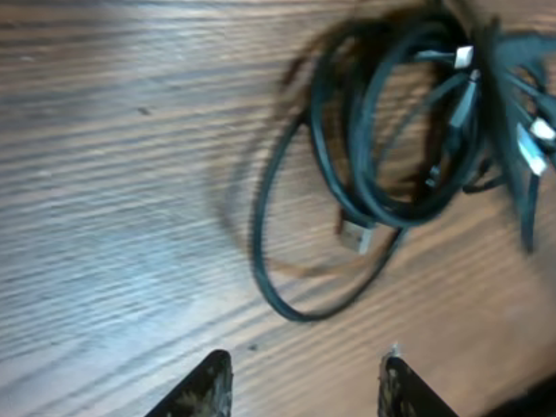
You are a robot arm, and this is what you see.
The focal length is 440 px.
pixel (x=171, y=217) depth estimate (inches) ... 6.6
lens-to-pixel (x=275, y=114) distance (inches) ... 6.5
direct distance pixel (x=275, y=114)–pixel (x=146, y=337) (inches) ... 4.1
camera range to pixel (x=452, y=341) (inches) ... 10.9
